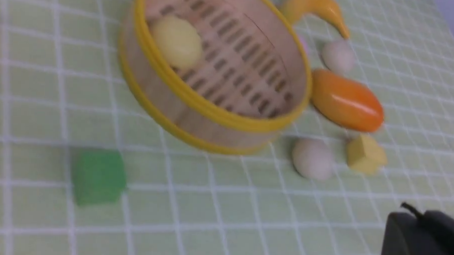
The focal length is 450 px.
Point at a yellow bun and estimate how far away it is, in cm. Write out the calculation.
Pixel: (175, 36)
Edge pixels: (164, 17), (193, 66)
Span in pixels = √((193 − 164)² + (66 − 17)²) = 57 px
Real span ≈ 6.2 cm
Distance from the camera = focal length × real span / span in pixels = 450 × 6.2 / 57 = 48.9 cm
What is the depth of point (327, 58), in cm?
70.7
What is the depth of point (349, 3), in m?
0.913
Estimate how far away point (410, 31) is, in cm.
101.1
